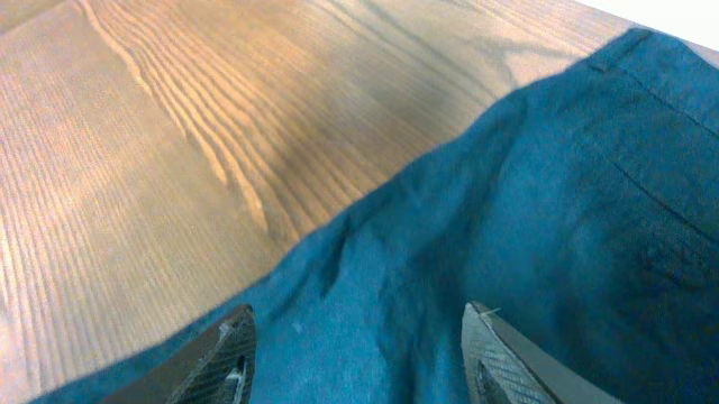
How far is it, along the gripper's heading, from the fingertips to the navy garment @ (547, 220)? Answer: 5.3 inches.
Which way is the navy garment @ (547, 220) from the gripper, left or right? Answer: Right.
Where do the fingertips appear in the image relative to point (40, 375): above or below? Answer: Above.
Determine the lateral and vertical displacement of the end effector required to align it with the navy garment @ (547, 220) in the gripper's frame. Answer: Right: 4.8 inches and down: 1.5 inches.
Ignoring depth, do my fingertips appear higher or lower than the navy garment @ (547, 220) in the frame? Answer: Lower.
